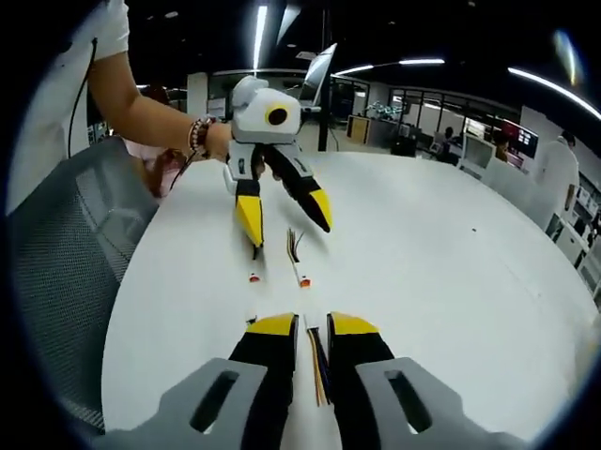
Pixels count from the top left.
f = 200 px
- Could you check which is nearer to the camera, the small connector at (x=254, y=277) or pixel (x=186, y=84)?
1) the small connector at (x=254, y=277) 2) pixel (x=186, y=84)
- 1)
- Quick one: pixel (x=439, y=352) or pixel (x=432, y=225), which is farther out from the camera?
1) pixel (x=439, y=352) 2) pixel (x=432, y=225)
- 2)
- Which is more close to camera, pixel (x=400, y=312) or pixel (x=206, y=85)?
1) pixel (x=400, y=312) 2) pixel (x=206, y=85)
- 1)
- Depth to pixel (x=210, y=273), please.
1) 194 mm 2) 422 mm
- 1)
